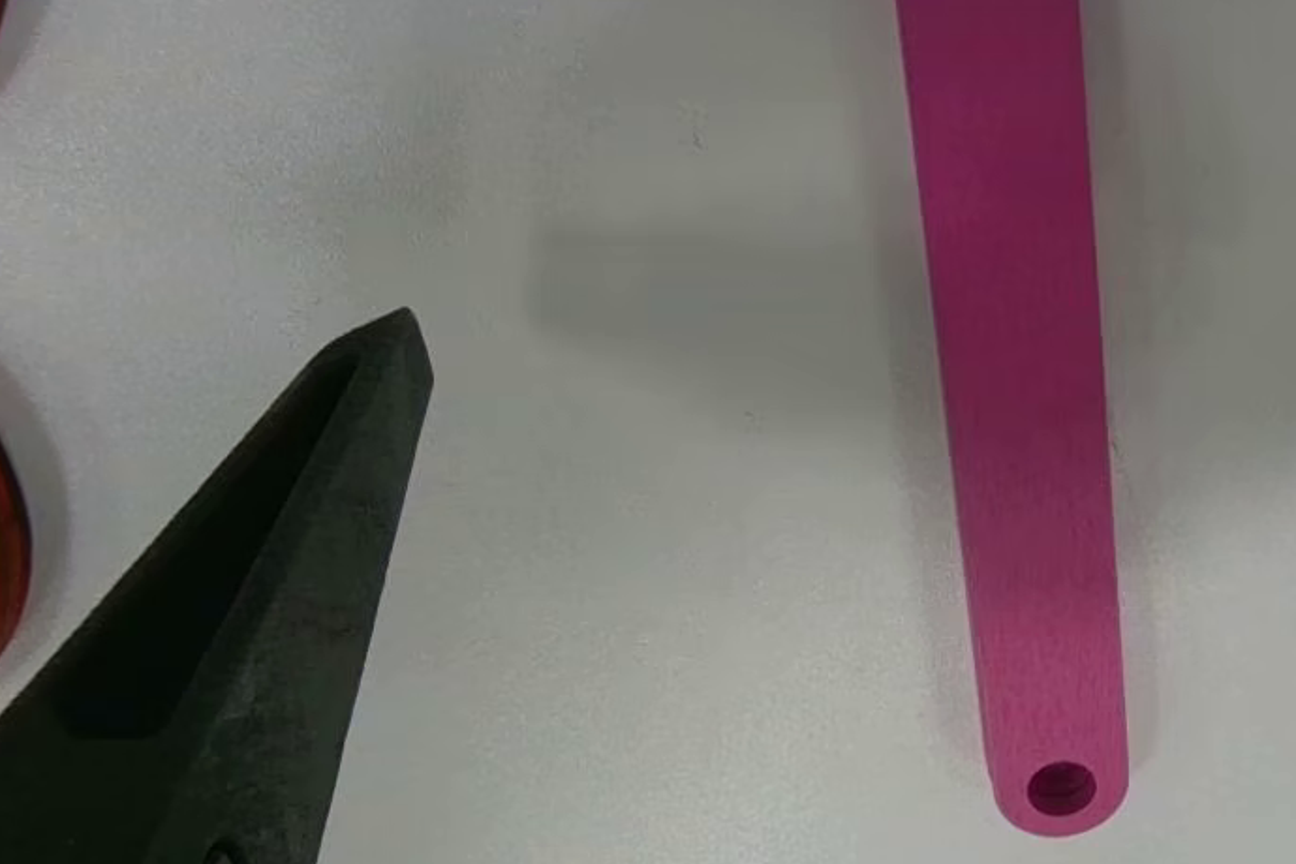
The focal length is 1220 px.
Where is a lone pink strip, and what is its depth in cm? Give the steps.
Location: (1011, 301)
Endpoints: (932, 304), (1099, 290)
Apparent size = √((1099 − 932)² + (304 − 290)²) = 168 px
Physical size ≈ 1.8 cm
Depth = focal length × physical size ÷ apparent size = 1220 × 1.8 ÷ 168 = 13.1 cm
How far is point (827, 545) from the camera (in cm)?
15.1
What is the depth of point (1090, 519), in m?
0.14
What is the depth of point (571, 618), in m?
0.15
